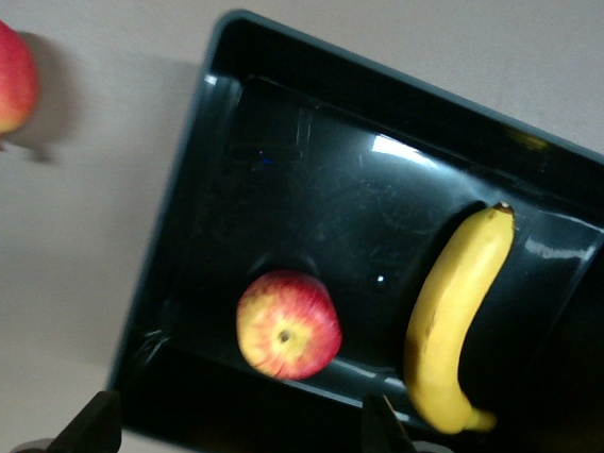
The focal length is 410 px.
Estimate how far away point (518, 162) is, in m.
0.262
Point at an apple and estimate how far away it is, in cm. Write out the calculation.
Location: (288, 330)
Edge pixels: (268, 272), (303, 378)
Size in pixels = √((303 - 268)² + (378 - 272)²) = 112 px
Real size ≈ 7.5 cm
Distance = focal length × real size / size in pixels = 410 × 7.5 / 112 = 27.5 cm
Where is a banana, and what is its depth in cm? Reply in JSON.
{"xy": [466, 270], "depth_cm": 28.4}
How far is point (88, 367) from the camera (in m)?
0.350
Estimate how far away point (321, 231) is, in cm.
31.5
